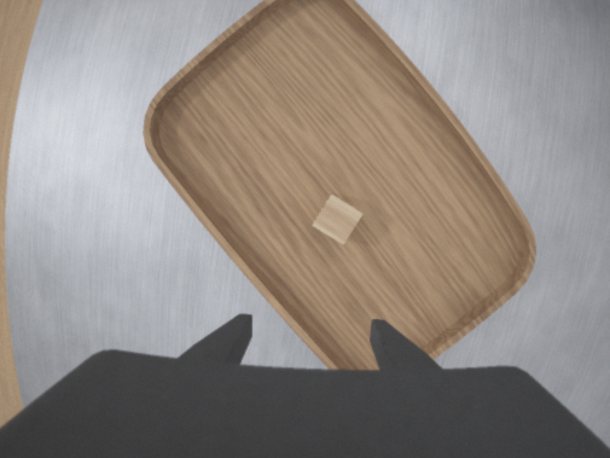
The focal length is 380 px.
Input: Quick one: depth of the block at (337,219)?
1. 5.2 centimeters 2. 51.4 centimeters 3. 24.0 centimeters 4. 11.2 centimeters
Output: 3
Input: Quick one: depth of the tray at (356,140)?
1. 25.6 centimeters 2. 13.3 centimeters 3. 49.2 centimeters
Output: 1
Input: Quick one: depth of the spot at pixel (361,150)?
1. 233.2 centimeters 2. 111.7 centimeters 3. 53.5 centimeters 4. 25.7 centimeters
Output: 4
Input: Quick one: depth of the spot at pixel (314,273)?
1. 27.0 centimeters 2. 38.3 centimeters 3. 19.1 centimeters
Output: 1
